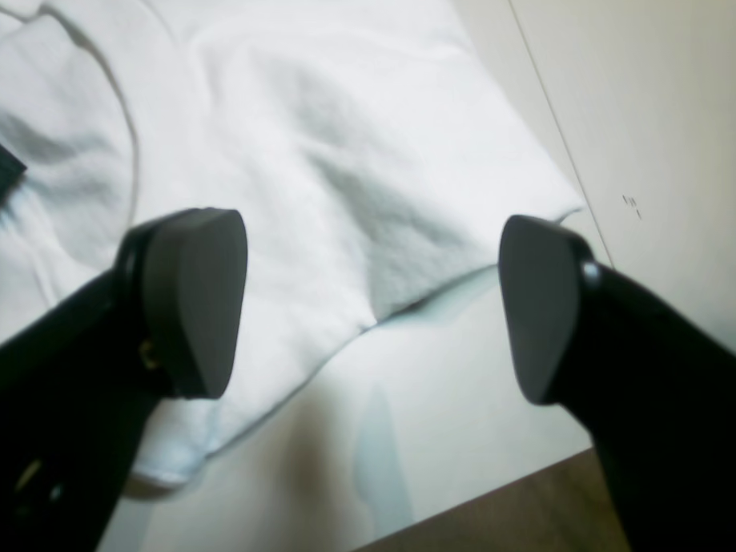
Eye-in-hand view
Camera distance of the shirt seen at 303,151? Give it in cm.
About 18.6 cm from the camera.

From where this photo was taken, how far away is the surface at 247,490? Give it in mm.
170 mm.

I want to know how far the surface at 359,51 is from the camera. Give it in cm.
Looks like 20.2 cm.

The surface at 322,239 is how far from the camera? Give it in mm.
That's 186 mm.

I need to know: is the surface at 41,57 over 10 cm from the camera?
yes

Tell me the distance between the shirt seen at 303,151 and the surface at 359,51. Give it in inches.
My estimate is 2.3 in.

